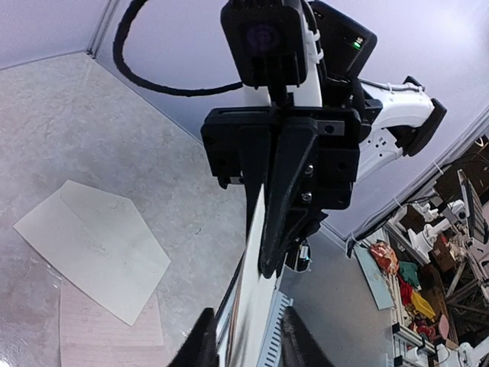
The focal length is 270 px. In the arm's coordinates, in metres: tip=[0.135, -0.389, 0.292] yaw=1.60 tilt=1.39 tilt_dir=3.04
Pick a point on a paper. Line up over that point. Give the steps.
Paper: pixel (89, 231)
Going straight down, the gripper lands: below the image
Offset right in the image ~ -0.096 m
Offset up in the image ~ 0.194 m
Image right, in the arm's axes = (cos(yaw), sin(yaw)) = (cos(1.60), sin(1.60)) = (-0.029, 1.000)
Image up, in the arm's axes = (-sin(yaw), cos(yaw)) = (-1.000, -0.029)
Move = offset right * image right + offset up * image up = -0.096 * (-0.029, 1.000) + 0.194 * (-1.000, -0.029) = (-0.191, -0.102) m
Target = tip + move = (0.135, -0.389) + (-0.191, -0.102) = (-0.056, -0.491) m
Length of the move = sqrt((-0.191)**2 + (-0.102)**2) = 0.217 m
Lined up already (within 0.02 m)? 0.217 >= 0.02, so no
